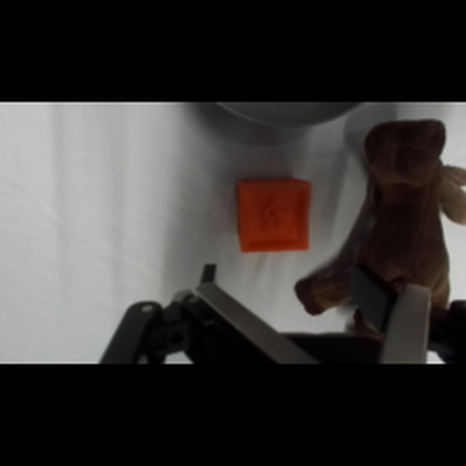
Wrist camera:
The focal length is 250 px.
Side to side, the width of the red cube at x=273, y=215 is about 6 centimeters.
distance from the red cube at x=273, y=215 to the brown toy at x=400, y=209 is roughly 11 centimeters
